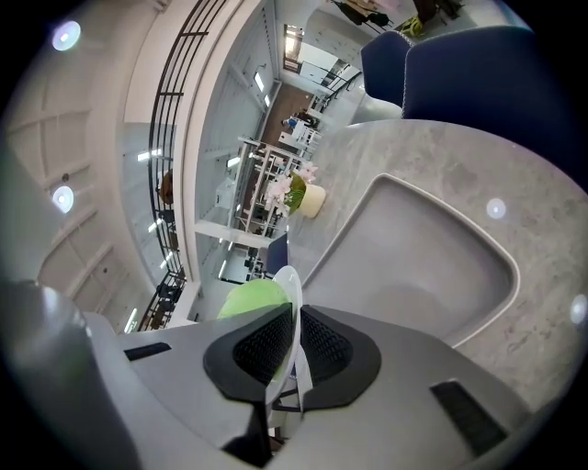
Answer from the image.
farther object (the point at column 342, row 207 | the point at column 271, row 197): the point at column 271, row 197
the point at column 198, row 262 distance from lens: 3543mm
lens-to-point at column 417, row 285 distance: 142mm
sensor-to-point at column 399, row 278 distance: 169mm
est. distance the point at column 271, row 197 to the point at column 342, row 207: 253mm
the point at column 284, row 163 observed depth: 2502mm
spatial distance the point at column 284, row 163 to the point at column 417, row 285: 2834mm
